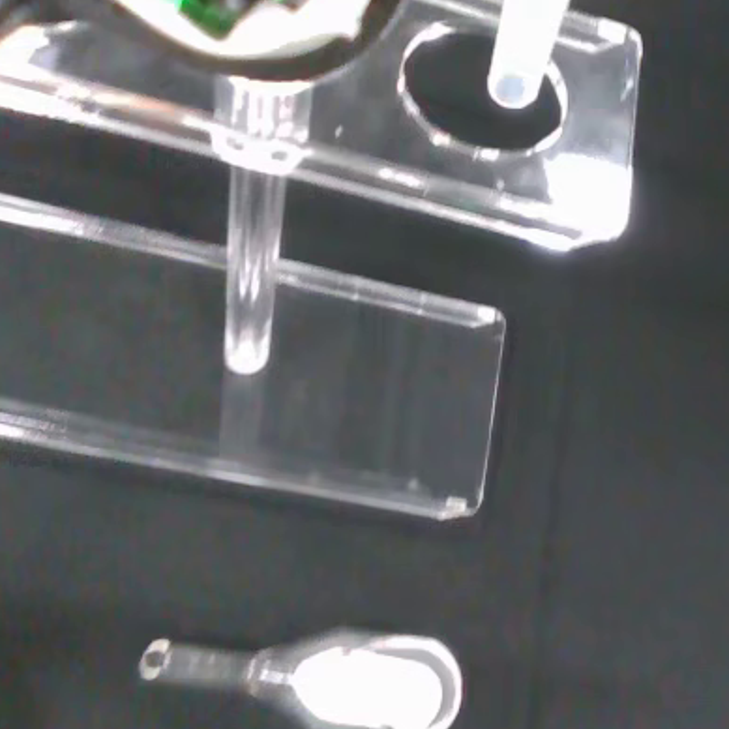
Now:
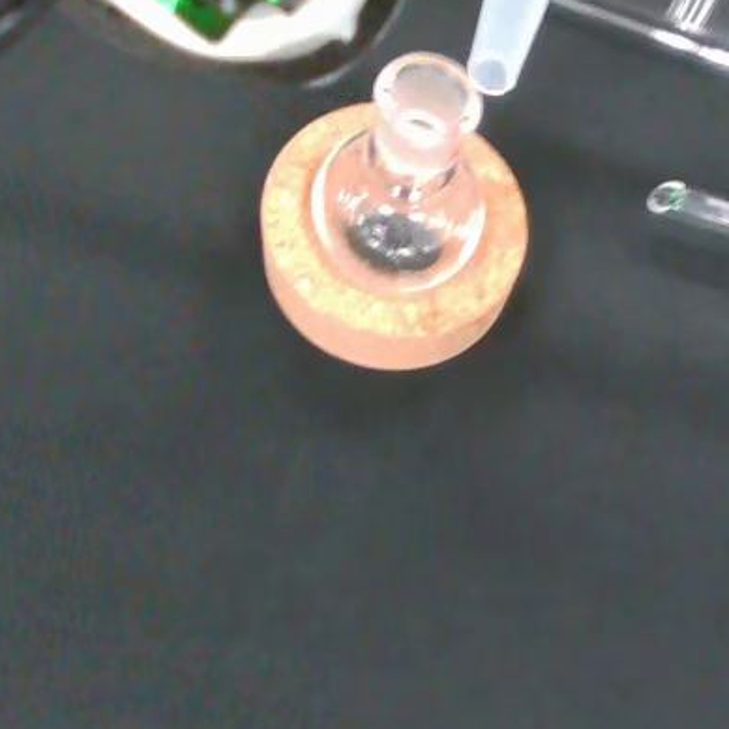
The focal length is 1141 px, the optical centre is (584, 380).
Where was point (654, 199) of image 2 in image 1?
[146, 662]
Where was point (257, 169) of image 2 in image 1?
out of view
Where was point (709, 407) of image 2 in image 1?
out of view
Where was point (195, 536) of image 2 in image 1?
out of view
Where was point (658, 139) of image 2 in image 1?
[166, 583]
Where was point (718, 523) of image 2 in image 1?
out of view
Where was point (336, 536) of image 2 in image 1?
out of view
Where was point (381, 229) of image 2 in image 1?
out of view
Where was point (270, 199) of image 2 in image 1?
out of view
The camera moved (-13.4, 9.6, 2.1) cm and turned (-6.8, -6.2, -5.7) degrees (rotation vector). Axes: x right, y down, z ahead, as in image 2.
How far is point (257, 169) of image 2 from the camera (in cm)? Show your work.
In image 1: out of view, so can't triangulate
Depth ≈ 36.8 cm
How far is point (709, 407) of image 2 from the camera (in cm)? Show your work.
In image 1: out of view, so can't triangulate
Depth ≈ 38.1 cm
